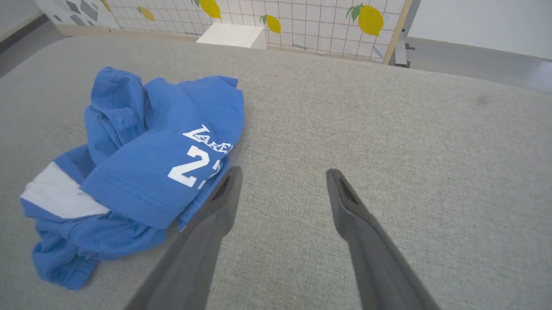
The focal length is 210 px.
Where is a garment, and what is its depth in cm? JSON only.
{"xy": [142, 172], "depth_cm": 15.8}
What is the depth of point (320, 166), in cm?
21.5
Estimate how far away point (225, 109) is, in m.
0.213
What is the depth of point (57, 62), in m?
0.379
